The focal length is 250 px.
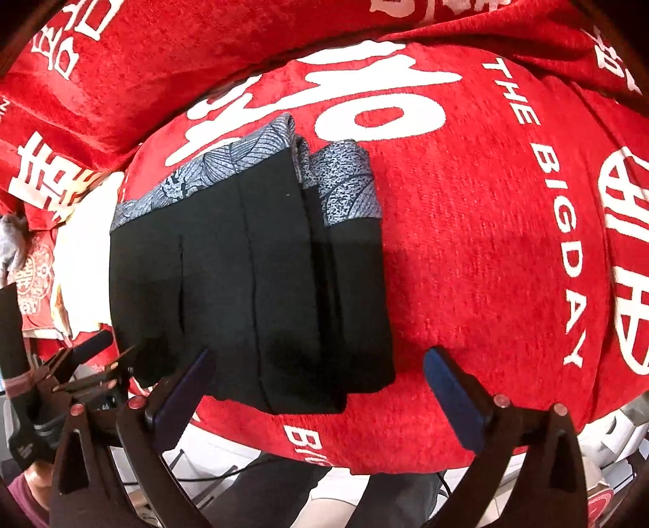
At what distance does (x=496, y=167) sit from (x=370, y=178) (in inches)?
4.89

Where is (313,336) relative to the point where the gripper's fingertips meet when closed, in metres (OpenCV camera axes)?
(-0.004, -0.005, 0.008)

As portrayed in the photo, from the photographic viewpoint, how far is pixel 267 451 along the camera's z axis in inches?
10.16

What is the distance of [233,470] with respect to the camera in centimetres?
92.2

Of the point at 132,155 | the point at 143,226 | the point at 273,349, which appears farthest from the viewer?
the point at 132,155

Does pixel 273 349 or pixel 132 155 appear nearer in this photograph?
pixel 273 349

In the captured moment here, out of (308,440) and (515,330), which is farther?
(308,440)

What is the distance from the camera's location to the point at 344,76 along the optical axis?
0.209 metres

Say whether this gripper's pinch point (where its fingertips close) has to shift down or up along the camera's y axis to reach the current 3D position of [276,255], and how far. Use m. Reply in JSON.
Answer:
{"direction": "up", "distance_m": 0.051}

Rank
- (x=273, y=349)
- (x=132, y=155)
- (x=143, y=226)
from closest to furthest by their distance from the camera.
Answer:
(x=273, y=349) → (x=143, y=226) → (x=132, y=155)

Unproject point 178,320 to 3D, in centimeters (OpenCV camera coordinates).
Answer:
(-11.4, 3.3, 17.9)

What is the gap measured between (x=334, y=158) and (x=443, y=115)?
13.2 centimetres

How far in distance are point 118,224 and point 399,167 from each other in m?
0.287

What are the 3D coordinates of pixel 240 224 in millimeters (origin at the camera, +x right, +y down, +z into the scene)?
(-51, -36, 156)

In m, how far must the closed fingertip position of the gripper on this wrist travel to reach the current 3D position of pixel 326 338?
0.014

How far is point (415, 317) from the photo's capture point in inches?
7.12

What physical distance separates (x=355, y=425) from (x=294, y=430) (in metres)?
0.069

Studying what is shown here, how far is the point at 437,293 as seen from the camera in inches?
6.92

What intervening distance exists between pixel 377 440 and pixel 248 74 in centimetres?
46.9

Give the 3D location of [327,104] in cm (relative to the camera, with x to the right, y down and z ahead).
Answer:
(1.0, -18.1, 21.3)

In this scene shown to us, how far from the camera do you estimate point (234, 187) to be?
0.516 ft

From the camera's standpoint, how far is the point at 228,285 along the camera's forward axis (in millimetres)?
159

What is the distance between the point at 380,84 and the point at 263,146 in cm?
16.4

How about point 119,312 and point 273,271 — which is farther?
point 119,312

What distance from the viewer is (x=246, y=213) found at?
0.154 metres

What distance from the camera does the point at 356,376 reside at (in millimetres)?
144

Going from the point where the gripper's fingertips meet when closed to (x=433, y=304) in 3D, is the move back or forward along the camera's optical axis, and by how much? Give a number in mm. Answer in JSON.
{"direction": "forward", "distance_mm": 47}
